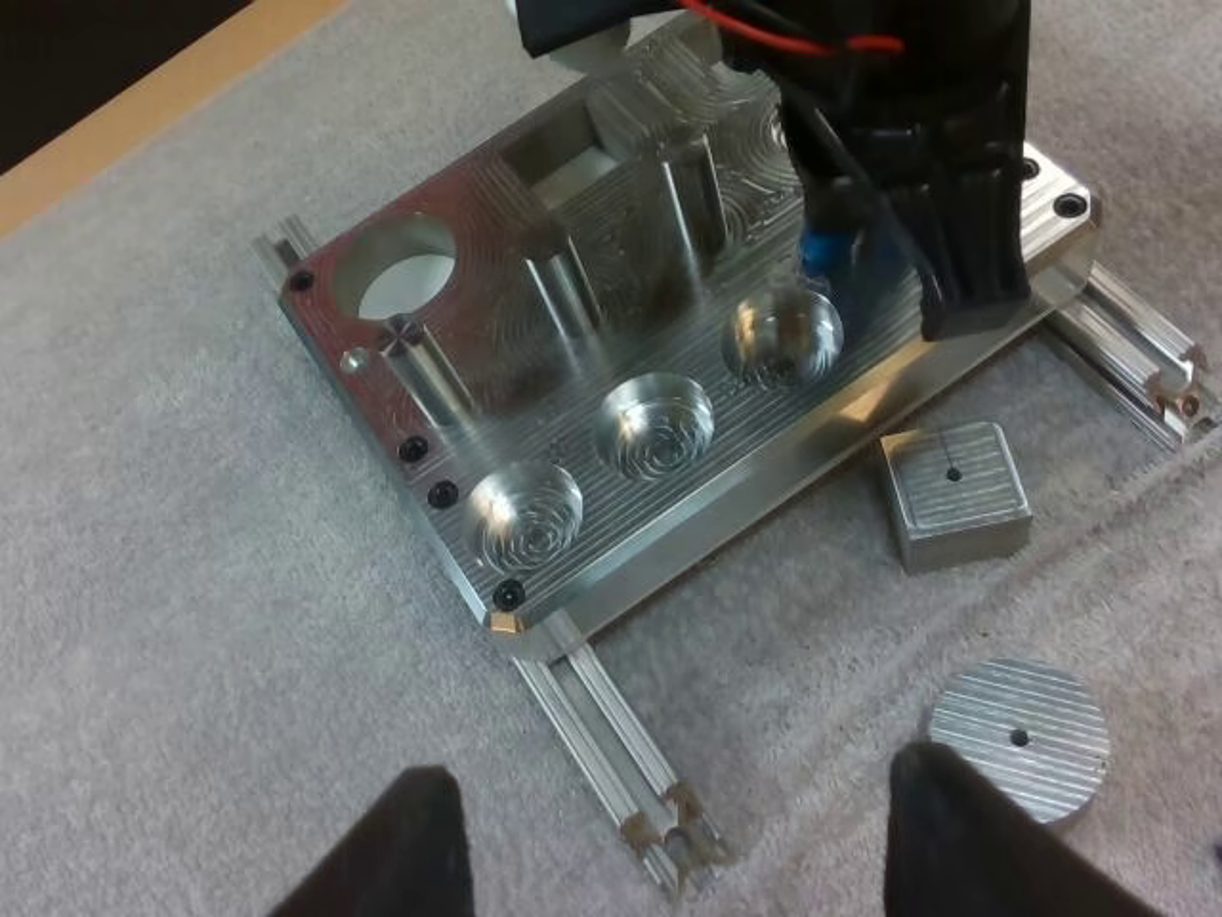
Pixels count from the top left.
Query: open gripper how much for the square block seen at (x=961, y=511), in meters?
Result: 0.041 m
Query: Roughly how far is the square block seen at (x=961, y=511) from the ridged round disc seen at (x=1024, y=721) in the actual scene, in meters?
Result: 0.069 m
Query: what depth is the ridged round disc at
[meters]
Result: 0.341 m
